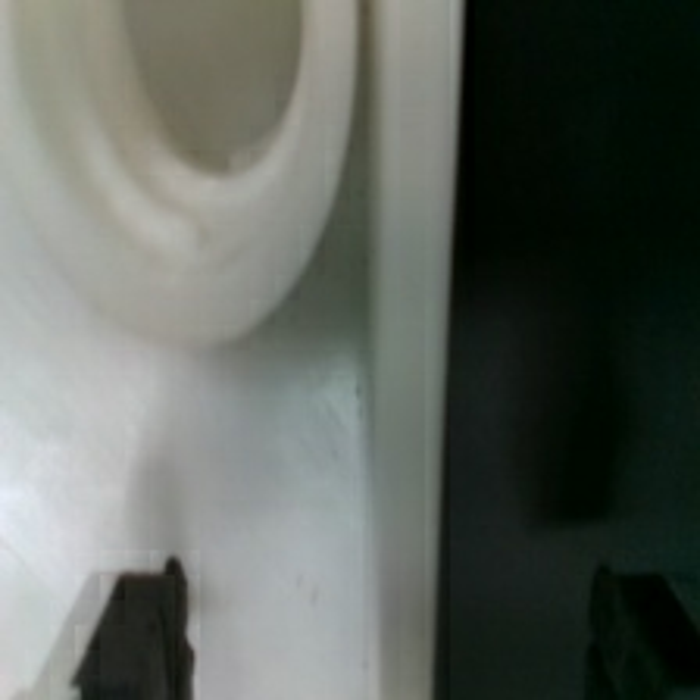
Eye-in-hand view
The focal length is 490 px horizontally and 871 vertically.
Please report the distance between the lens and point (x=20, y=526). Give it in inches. approx. 3.8 in
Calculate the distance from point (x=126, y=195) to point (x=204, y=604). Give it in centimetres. approx. 5.0 cm
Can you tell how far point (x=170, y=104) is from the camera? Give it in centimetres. approx. 8.3 cm
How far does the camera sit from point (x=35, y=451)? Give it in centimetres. approx. 9.4 cm
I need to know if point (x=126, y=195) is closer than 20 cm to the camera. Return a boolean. true
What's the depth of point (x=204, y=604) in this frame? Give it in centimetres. approx. 10.3 cm
